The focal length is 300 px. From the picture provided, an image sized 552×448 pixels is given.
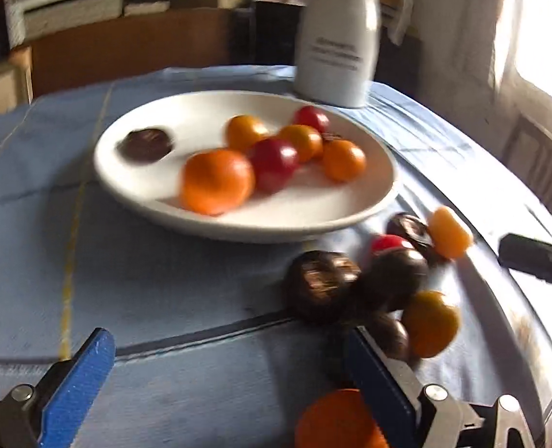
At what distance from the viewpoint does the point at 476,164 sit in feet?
1.29

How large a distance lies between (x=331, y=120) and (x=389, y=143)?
0.363ft

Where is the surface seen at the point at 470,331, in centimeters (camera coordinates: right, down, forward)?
(13.8, 6.8, 16.3)

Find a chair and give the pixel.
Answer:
(547, 175)

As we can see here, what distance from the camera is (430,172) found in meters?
0.33

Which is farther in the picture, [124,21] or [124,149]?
[124,21]

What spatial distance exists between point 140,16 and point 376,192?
111.7cm

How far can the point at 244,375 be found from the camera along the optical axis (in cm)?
12.7

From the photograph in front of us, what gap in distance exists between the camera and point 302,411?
0.12m

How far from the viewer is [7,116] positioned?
1.165 feet

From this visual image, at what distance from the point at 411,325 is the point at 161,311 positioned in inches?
5.33

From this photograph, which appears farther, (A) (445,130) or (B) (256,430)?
(A) (445,130)

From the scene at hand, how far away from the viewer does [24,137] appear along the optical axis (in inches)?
11.41

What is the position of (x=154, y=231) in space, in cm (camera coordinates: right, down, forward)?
(-8.3, 0.4, 19.1)

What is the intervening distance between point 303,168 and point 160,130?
0.433ft

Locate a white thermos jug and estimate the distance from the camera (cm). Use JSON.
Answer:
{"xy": [339, 59], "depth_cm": 42.1}

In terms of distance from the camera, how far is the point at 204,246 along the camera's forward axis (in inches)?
7.34

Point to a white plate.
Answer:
(373, 196)

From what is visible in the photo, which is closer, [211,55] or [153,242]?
[153,242]

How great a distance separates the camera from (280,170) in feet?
0.69
